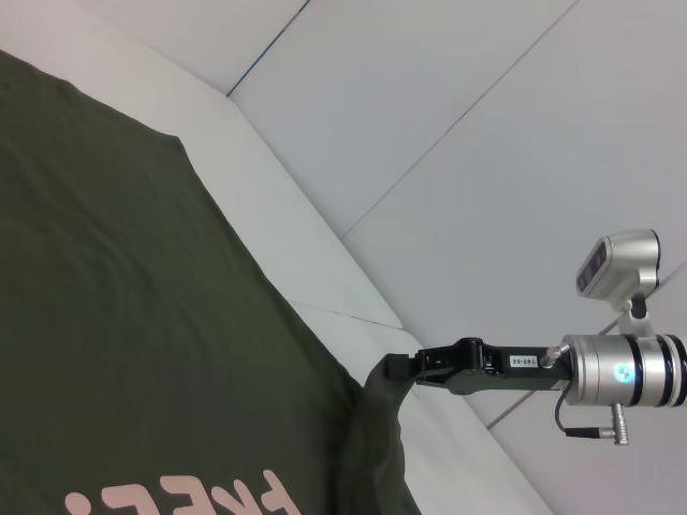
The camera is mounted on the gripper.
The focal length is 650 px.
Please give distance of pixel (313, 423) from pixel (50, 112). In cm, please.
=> Roughly 36.7 cm.
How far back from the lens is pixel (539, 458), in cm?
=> Roughly 84.7 cm.
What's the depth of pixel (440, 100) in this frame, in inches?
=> Roughly 39.7 in.
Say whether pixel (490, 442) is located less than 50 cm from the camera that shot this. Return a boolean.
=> False
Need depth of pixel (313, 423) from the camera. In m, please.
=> Roughly 0.530 m.
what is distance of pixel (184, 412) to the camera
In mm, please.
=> Roughly 414 mm.
